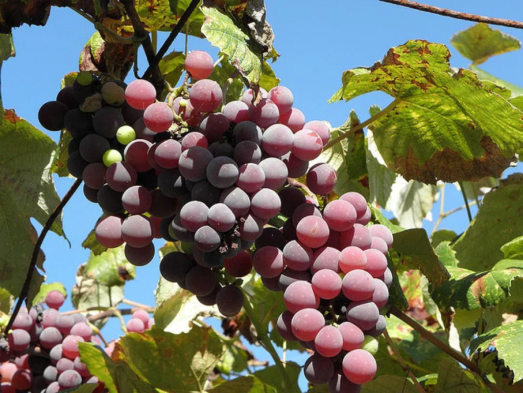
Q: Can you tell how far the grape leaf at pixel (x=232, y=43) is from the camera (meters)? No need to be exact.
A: Maybe 0.47 m.
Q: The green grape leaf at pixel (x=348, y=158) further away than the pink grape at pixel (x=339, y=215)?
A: yes
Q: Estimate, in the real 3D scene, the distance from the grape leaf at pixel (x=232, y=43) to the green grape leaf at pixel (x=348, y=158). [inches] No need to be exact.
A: My estimate is 8 in.
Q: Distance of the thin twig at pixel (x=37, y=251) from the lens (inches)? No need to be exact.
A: Approximately 22 in.
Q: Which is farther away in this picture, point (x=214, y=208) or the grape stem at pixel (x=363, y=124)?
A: The grape stem at pixel (x=363, y=124) is deeper.
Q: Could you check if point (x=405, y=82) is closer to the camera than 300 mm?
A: no
